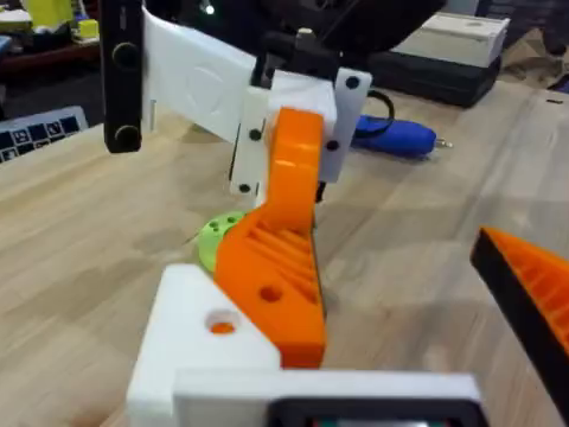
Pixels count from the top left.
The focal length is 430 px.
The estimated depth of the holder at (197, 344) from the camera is 6.0 inches.
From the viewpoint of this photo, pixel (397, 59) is 31.6 inches away.
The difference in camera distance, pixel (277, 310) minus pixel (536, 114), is -24.1 inches.
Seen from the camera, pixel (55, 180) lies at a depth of 21.3 inches.
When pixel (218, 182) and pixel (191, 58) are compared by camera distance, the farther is pixel (218, 182).
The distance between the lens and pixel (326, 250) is 17.5 inches.
